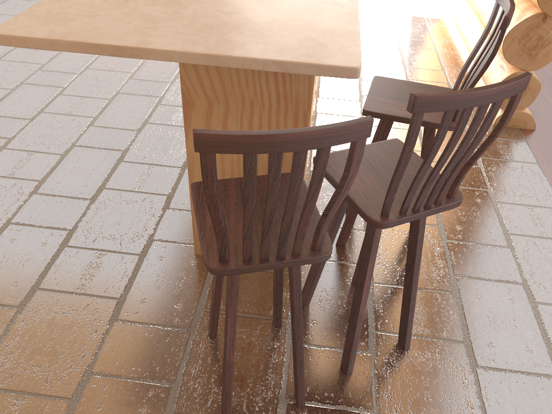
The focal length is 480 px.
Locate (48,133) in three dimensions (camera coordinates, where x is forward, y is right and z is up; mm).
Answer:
(3410, -1621, 525)

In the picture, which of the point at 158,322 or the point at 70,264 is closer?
the point at 158,322

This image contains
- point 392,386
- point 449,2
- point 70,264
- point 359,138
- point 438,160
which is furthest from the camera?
point 449,2

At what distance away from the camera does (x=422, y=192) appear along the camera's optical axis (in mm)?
1502

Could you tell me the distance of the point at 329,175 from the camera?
1.71 m

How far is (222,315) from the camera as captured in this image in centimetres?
226

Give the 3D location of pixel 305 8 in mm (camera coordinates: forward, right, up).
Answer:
(1869, 117, 775)

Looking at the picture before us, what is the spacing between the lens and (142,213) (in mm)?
2790

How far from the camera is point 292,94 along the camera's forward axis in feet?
6.26

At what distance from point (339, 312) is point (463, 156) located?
3.66 feet

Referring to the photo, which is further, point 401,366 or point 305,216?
point 401,366

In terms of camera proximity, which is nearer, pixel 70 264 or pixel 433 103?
pixel 433 103

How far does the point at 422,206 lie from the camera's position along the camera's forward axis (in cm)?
159

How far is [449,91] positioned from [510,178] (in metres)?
2.36

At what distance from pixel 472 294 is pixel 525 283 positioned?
0.32 metres

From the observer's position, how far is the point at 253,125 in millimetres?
2022

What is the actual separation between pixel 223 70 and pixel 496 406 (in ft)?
5.77

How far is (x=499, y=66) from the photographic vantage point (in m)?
3.73

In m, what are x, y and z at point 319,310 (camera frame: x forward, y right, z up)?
(2.31, 0.21, -0.50)

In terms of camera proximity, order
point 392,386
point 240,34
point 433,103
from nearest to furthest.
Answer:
1. point 433,103
2. point 240,34
3. point 392,386

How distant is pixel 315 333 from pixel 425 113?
1.11 m

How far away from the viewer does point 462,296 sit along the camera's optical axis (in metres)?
2.42

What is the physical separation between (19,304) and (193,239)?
86 cm
